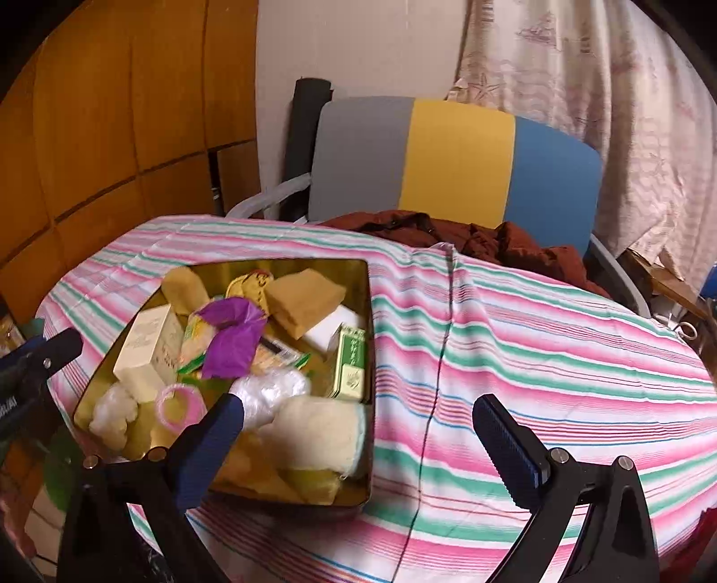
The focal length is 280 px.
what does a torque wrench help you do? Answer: it helps you tighten a bolt or nut to a specific torque.
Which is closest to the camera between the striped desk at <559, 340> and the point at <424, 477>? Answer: point at <424, 477>
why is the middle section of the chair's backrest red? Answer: it's actually yellow, not red.
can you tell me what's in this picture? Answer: a bin full of assorted packages and soft items sits on a table with a striped cloth, with gripper fingers in front and a chair behind.
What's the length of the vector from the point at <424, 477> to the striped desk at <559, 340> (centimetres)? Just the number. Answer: 28.2
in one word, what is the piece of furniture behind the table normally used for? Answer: sitting
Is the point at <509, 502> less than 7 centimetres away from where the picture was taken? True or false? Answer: False.
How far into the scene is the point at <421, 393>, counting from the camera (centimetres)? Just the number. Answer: 24.3
